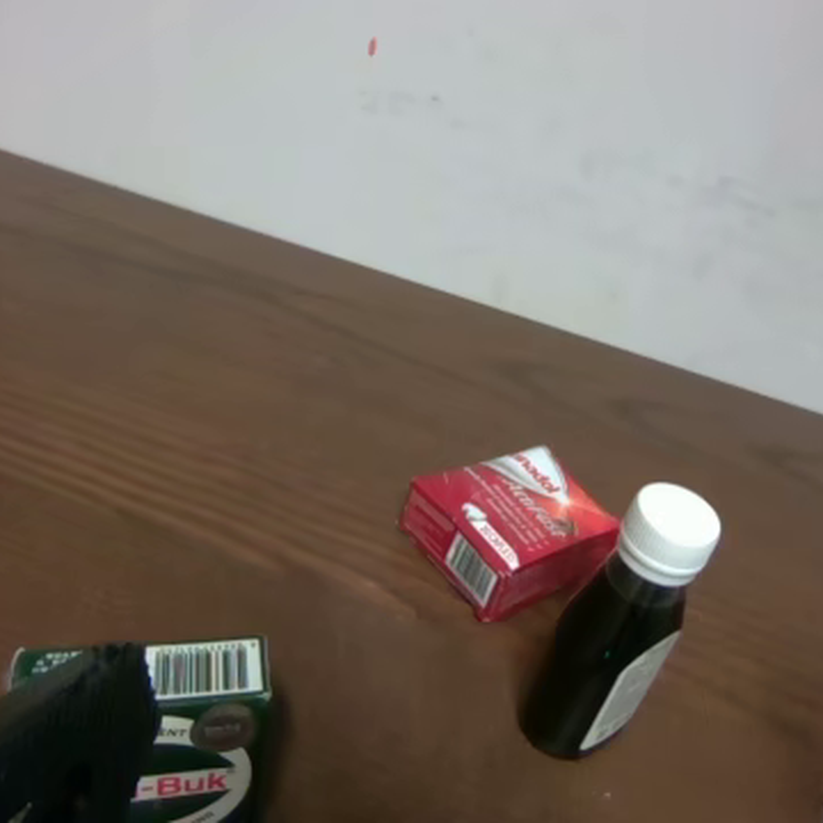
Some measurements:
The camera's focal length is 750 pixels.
Q: Based on the wrist camera image, which vertical direction must the end effector shift to point directly at the green box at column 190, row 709? The gripper should go down.
Determine the left-right offset of the green box from the fingertips. Roughly is fine. 3 in left to line up with the green box.
Say how far the tool tip is from the upright bottle. Roughly is fine. approx 7 in
How deep is the red packet relative to the fingertips, in the gripper's pointing direction? Roughly is fine. The red packet is 8 in ahead.
